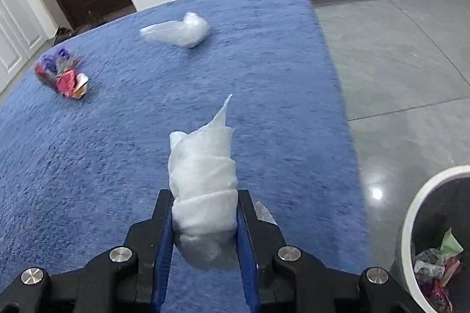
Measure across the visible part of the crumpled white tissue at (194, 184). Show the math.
Real size ≈ 2.7 cm
Edges: (169, 186), (237, 181)
Size in pixels = sqrt((237 - 169)^2 + (186 - 181)^2) = 68 px
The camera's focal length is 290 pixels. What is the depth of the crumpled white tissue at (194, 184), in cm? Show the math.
Distance = focal length * real size / size in pixels = 290 * 2.7 / 68 = 11.5 cm
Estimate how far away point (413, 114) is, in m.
0.704
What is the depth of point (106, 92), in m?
0.350
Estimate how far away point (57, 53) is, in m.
0.483
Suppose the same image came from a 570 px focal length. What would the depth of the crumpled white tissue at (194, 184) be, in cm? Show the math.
Distance = focal length * real size / size in pixels = 570 * 2.7 / 68 = 22.6 cm
